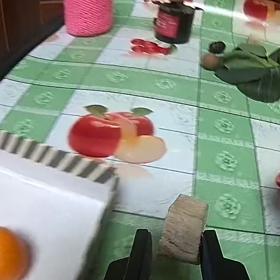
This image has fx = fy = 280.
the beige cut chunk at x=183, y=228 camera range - 11.2cm
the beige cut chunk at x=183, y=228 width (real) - 1.6cm
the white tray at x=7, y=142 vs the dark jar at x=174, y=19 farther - the dark jar
